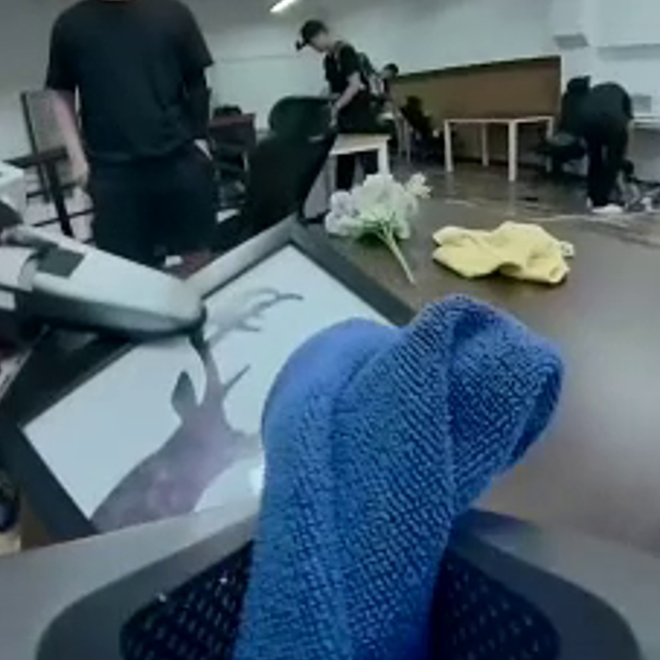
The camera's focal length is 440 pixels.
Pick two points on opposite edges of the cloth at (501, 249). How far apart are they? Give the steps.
Physical size ≈ 18.0 cm
Opposite edges: (436, 245), (567, 255)
Size in the image = √((567 - 436)² + (255 - 245)²) = 131 px
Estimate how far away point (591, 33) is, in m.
3.728
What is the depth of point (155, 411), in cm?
17.1
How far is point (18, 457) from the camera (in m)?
0.150
